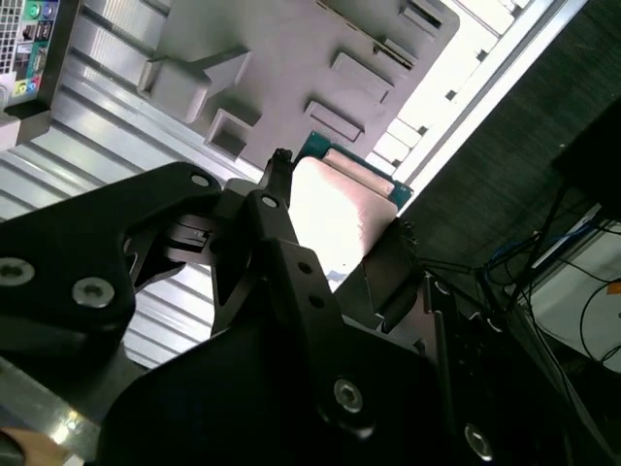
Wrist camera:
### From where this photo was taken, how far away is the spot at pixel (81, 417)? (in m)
Maybe 0.055 m.

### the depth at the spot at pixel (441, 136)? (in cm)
I'd estimate 37.1 cm.

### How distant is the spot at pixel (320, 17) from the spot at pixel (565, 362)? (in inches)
They're about 66.6 in apart.

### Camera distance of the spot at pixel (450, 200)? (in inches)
I'd say 51.4 in.

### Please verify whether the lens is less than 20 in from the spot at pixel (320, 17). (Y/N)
Y

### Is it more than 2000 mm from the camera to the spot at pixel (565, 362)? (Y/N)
N

